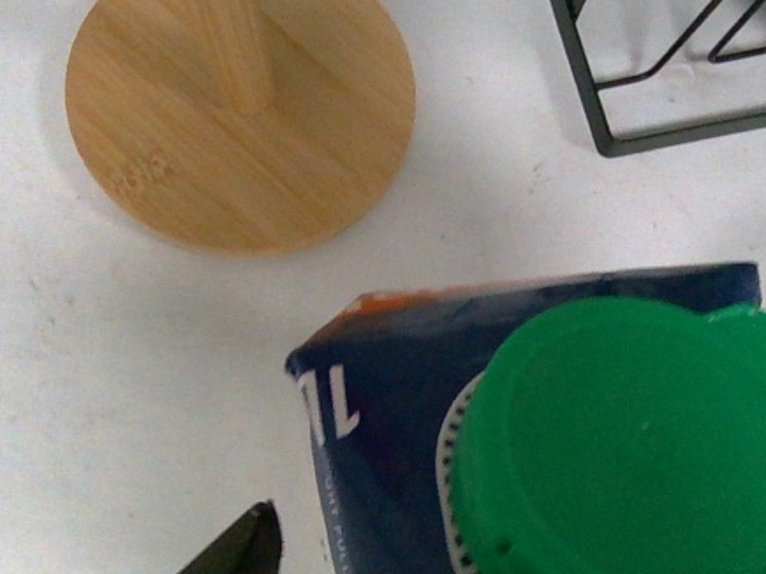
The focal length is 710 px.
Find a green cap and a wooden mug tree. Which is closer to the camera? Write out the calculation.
Green cap: pixel (654, 456), depth ~ 5.9 cm
Wooden mug tree: pixel (238, 81), depth ~ 23.2 cm
Comparison: 5.9 < 23.2
Closer: green cap
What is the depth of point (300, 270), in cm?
25.9
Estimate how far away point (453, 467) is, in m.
0.064
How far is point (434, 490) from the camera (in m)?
0.067
